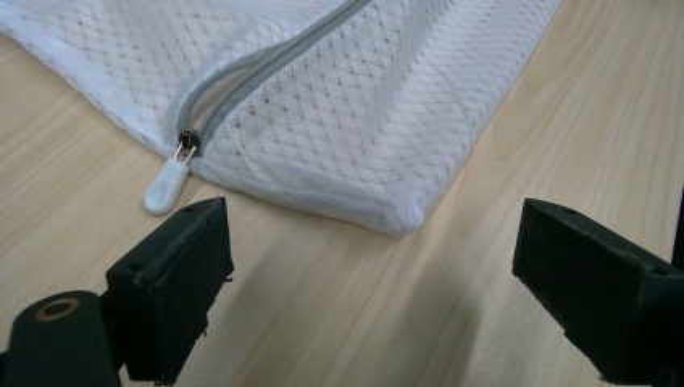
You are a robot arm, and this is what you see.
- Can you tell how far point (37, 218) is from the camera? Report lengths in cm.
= 12
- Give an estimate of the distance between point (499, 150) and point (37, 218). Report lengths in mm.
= 170
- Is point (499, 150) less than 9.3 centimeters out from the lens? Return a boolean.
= False
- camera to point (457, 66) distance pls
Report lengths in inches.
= 6
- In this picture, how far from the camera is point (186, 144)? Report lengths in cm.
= 13
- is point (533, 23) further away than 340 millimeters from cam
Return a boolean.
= False
